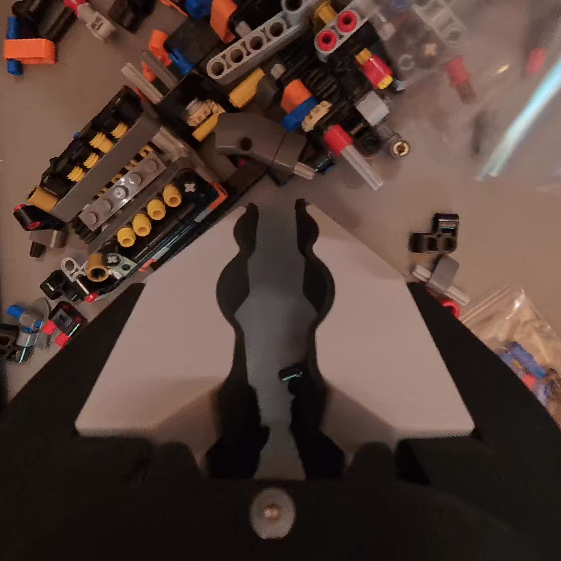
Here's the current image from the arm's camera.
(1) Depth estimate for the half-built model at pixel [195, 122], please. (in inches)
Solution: Estimated at 5.7 inches.
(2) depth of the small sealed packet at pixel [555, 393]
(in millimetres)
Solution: 153 millimetres, roughly.
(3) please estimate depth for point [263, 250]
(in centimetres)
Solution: I'd say 16.4 centimetres.
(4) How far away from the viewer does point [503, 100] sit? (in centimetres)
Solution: It's roughly 14.0 centimetres from the lens.
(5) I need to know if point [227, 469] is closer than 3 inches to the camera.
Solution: No.
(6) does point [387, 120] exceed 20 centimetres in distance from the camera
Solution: No.
